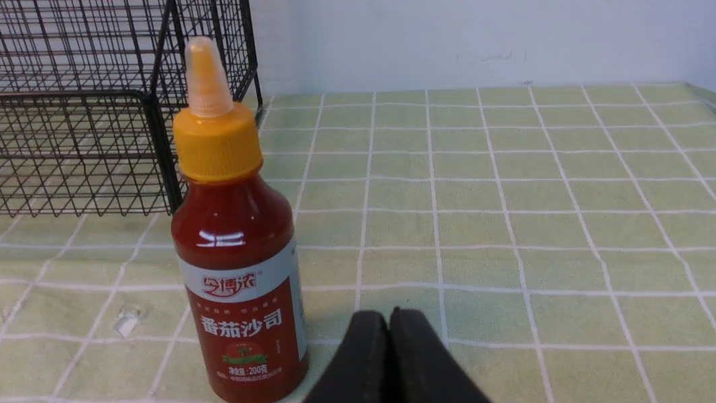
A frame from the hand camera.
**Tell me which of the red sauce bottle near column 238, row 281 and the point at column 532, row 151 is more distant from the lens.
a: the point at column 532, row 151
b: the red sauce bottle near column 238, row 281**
a

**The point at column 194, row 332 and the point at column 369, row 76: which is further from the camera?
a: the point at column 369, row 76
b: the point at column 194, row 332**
a

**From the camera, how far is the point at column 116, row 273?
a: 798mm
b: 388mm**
b

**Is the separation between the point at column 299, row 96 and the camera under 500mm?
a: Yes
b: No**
b

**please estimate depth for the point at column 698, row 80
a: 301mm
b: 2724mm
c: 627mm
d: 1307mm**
c

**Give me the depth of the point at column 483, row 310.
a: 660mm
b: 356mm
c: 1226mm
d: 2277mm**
b

